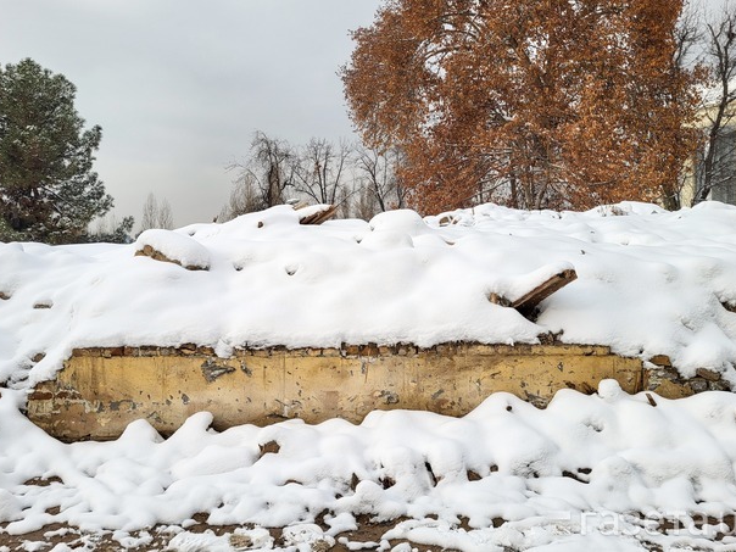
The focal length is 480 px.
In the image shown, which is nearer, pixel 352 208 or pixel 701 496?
pixel 701 496

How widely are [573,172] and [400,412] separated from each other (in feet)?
34.3

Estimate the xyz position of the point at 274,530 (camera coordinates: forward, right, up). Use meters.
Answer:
(2.65, -0.52, -1.42)

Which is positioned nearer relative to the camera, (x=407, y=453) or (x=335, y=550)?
(x=335, y=550)

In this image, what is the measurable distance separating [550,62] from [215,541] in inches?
541

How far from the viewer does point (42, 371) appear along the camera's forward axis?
3.75 metres

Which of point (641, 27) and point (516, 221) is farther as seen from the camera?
point (641, 27)

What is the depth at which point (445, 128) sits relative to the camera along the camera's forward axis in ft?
47.5

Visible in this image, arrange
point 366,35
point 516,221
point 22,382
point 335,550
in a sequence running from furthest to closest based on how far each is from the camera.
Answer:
point 366,35
point 516,221
point 22,382
point 335,550

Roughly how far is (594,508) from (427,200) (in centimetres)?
1204

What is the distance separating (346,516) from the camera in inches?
108

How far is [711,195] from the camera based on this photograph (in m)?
17.9

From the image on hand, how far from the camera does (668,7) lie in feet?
42.8

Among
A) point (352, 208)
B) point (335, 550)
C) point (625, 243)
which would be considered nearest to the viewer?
point (335, 550)

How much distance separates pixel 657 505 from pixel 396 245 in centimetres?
284

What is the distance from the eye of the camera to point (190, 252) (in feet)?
14.3

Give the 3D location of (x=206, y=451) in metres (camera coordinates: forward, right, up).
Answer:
(3.30, -1.12, -1.22)

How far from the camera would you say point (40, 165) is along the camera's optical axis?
693 inches

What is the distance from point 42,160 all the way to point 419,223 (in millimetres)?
17857

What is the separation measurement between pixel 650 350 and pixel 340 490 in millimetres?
2603

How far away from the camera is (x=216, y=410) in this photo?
3738 millimetres

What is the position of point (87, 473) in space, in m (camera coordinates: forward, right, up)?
(3.25, -1.93, -1.36)

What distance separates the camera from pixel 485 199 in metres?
14.8
